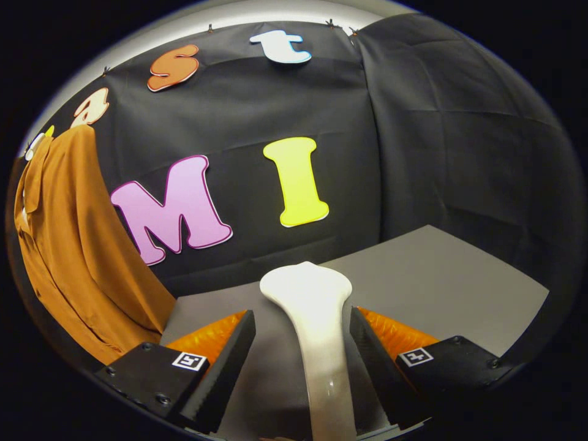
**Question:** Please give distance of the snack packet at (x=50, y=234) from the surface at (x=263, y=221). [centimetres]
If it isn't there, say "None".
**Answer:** None

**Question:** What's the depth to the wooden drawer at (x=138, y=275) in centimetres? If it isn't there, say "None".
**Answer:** None

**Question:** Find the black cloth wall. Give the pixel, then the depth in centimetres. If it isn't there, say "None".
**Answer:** (x=444, y=141), 47.9cm

